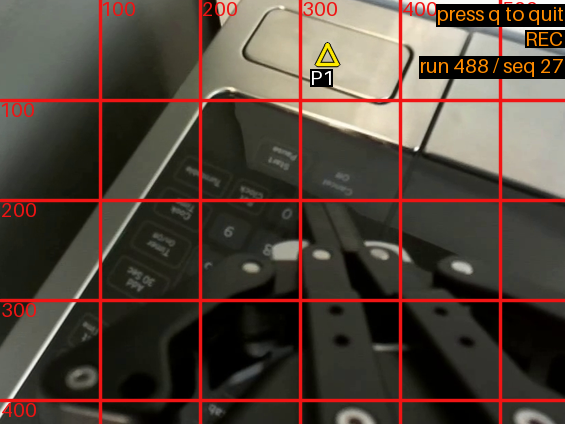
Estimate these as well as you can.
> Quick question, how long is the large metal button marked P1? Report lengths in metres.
0.063
